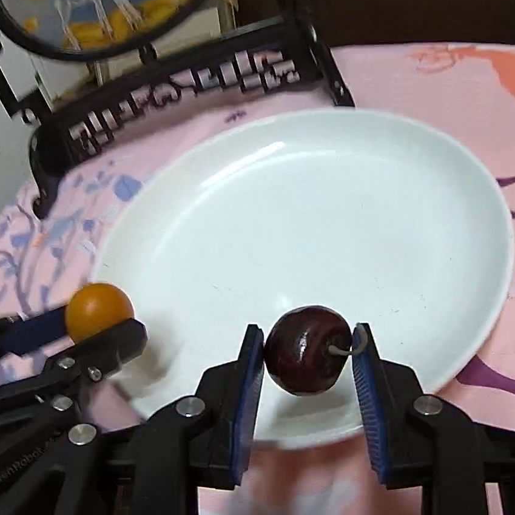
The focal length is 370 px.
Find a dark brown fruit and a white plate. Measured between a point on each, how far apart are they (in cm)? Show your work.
Dark brown fruit: pixel (301, 361), depth ≈ 11.2 cm
White plate: pixel (368, 216), depth ≈ 24.1 cm
Gap in the image plane ≈ 6.7 cm
Depth gap = 24.1 - 11.2 = 12.9 cm
Straight-line distance = sqrt(gap in the image plane^2 + depth gap^2) = sqrt(6.7^2 + 12.9^2) = 14.5 cm
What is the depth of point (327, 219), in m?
0.247
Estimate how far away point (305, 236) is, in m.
0.240
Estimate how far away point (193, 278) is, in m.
0.236
